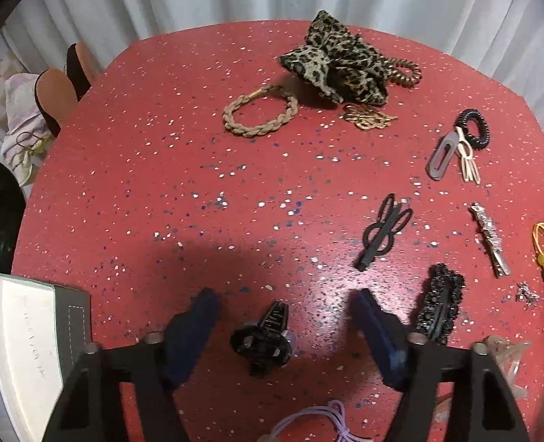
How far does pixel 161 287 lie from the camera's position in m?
0.13

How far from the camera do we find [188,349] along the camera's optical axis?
0.07 meters

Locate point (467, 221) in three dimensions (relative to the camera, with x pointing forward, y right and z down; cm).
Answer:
(13.0, 14.6, -0.1)

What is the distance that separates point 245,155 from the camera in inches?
6.21

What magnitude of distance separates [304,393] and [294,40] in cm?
33.5

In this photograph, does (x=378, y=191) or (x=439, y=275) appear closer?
(x=439, y=275)

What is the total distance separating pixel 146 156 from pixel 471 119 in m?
0.32

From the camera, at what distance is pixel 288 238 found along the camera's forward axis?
135 mm

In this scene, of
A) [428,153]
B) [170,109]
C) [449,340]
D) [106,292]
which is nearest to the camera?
[449,340]

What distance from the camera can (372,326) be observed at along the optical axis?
0.08 m

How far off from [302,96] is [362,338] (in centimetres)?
18.6

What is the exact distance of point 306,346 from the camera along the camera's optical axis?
0.11 metres

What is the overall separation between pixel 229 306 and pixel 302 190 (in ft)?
0.27

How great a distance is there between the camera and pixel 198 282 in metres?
0.13

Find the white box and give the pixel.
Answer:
(21, 350)

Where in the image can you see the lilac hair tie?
[313,433]

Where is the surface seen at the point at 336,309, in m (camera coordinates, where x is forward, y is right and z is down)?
(0.119, 0.035, 0.049)

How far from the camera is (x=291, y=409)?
99mm
